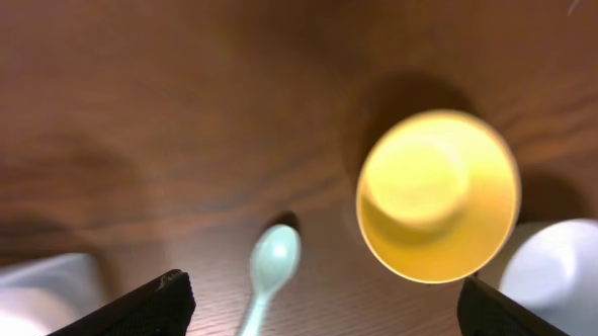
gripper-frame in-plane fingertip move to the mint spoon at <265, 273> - Left: 4 cm and down: 10 cm.
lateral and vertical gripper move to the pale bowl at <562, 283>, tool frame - Right: 22 cm and down: 14 cm.
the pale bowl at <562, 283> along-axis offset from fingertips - 16 cm.
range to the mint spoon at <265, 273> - 26 cm.
